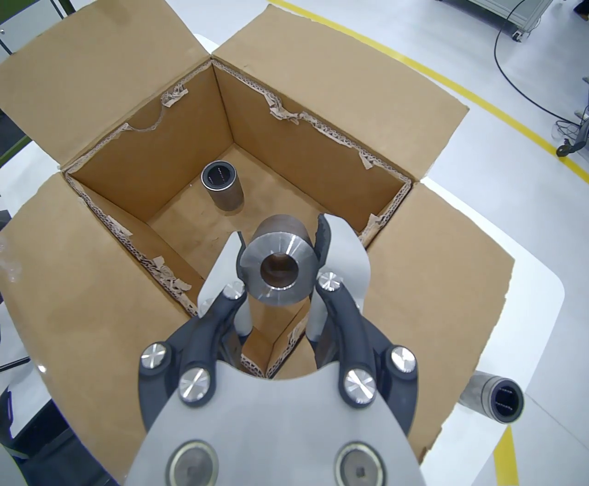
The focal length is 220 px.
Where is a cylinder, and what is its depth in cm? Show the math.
Position in the image: (219, 179)
Endpoints: (212, 162), (235, 209)
Apparent span = √((235 − 212)² + (209 − 162)²) = 52 px
Actual span ≈ 7.9 cm
Depth = focal length × actual span / apparent span = 220 × 7.9 / 52 = 33.4 cm
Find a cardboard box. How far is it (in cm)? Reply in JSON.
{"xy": [320, 122], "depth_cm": 24.2}
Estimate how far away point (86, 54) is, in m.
0.22
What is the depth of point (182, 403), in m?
0.05
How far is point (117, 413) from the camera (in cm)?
15.3
